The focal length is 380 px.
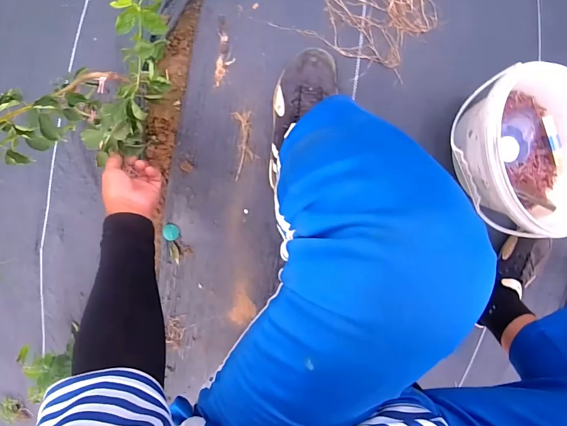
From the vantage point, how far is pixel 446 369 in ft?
2.353

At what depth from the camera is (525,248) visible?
2.015 ft

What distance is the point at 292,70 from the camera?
600mm

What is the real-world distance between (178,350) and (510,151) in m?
0.686

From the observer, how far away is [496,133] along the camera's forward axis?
45.2 cm

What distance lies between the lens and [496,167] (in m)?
0.456

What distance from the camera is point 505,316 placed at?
0.554 metres

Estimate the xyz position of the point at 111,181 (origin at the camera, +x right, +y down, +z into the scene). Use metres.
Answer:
(-0.229, -0.045, 0.474)

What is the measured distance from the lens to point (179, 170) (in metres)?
0.657

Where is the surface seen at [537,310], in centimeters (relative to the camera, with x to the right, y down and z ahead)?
(55.0, 19.2, 66.1)

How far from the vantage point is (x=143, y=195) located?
1.595ft

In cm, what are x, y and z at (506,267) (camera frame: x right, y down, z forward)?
(41.5, 9.2, 61.3)

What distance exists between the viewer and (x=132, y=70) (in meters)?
0.423

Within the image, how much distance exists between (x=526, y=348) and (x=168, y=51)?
2.517ft
